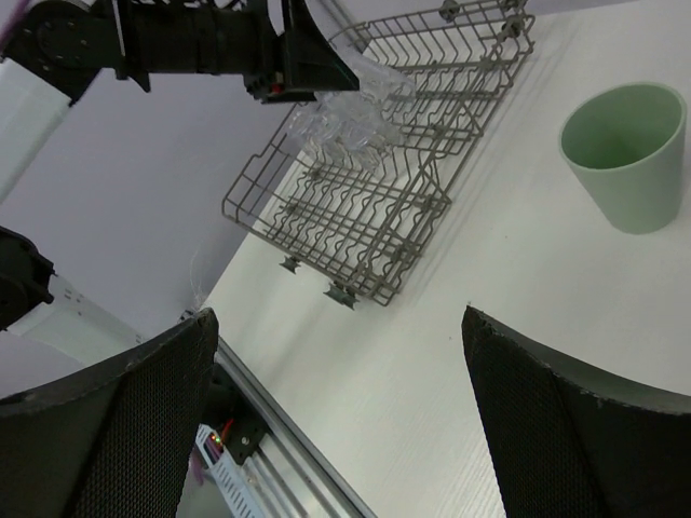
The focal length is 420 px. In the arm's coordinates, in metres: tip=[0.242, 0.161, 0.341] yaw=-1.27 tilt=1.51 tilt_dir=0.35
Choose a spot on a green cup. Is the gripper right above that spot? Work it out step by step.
Green cup: pixel (622, 139)
Going straight down, the gripper lands at: (572, 461)
Offset right in the image ≈ 0.139 m
Offset up in the image ≈ 0.242 m
Image right, in the arm's axes = (cos(yaw), sin(yaw)) = (cos(-1.27), sin(-1.27)) = (0.296, -0.955)
Image up, in the arm's axes = (-sin(yaw), cos(yaw)) = (0.955, 0.296)
Move = offset right · image right + offset up · image up = 0.139 · (0.296, -0.955) + 0.242 · (0.955, 0.296) = (0.272, -0.061) m
New position = tip + move = (0.242, 0.161) + (0.272, -0.061) = (0.514, 0.100) m
Distance to move = √(0.272² + (-0.061)²) = 0.279 m
Lined up (within 0.02 m)? 0.279 ≥ 0.02, so no
